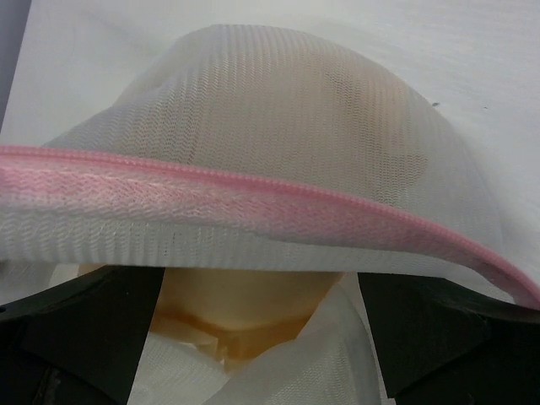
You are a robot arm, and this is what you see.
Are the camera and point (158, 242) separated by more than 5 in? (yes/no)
No.
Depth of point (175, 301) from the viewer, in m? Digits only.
0.155
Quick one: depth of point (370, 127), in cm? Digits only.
11.5
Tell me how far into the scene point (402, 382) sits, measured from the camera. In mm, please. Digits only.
100
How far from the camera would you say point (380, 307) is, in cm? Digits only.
11.9
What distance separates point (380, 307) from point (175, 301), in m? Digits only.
0.092
